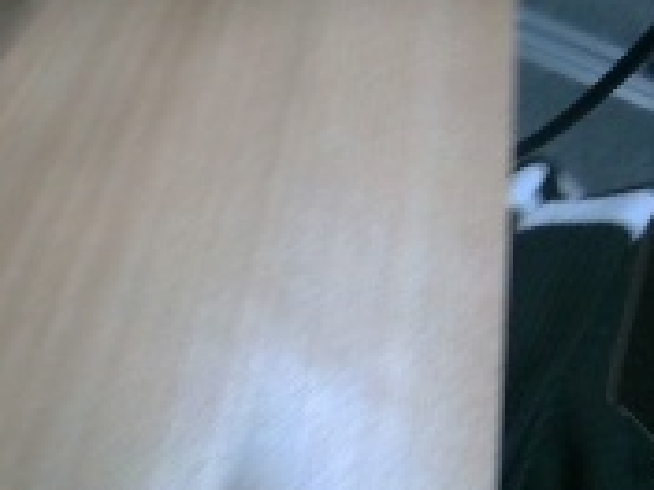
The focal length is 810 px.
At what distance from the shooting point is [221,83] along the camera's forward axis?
0.613 ft

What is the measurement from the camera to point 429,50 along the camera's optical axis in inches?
8.50

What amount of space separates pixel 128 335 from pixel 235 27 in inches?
3.42

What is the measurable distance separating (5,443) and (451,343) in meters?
0.091

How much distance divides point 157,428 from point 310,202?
6.2 centimetres

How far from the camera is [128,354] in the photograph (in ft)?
0.483

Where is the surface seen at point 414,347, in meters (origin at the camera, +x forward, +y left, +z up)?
(0.170, -0.017, -0.020)

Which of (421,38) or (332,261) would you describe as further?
(421,38)

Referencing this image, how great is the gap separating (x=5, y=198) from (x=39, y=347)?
33 mm

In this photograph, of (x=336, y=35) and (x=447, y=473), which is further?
(x=336, y=35)

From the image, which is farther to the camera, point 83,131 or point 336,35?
point 336,35

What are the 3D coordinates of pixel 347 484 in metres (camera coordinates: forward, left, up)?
(0.151, -0.003, -0.043)

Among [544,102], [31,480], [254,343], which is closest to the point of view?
[31,480]

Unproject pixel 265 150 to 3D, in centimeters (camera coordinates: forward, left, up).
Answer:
(18.2, 1.4, 2.1)

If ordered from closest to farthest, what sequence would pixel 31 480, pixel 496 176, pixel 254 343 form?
pixel 31 480, pixel 254 343, pixel 496 176

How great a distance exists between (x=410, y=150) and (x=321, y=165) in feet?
0.078

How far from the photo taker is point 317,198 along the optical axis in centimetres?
18.0

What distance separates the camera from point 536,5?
104.6cm

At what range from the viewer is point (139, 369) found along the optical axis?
147mm

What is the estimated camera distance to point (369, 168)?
7.47 inches

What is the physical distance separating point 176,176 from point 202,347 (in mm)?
39

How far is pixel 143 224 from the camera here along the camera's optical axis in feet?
0.530

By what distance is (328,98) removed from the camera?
19.6 cm
